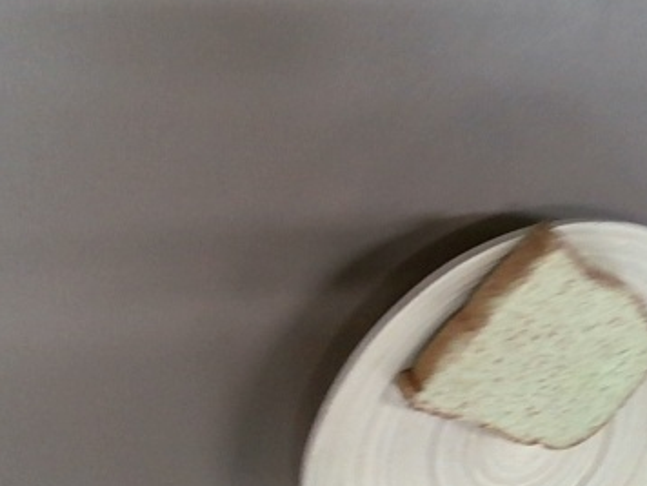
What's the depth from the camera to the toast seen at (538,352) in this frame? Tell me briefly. Maybe 37.5 centimeters.
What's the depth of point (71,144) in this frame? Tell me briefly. Point (71,144) sits about 32.8 centimeters away.
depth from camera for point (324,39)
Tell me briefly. Close to 34.6 centimeters.
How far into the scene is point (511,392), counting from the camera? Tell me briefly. It's about 38.4 centimeters away.
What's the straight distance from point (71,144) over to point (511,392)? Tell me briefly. The distance is about 25.9 centimeters.
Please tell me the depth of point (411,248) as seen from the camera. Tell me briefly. About 39.1 centimeters.
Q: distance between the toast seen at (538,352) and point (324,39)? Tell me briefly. About 19.7 centimeters apart.
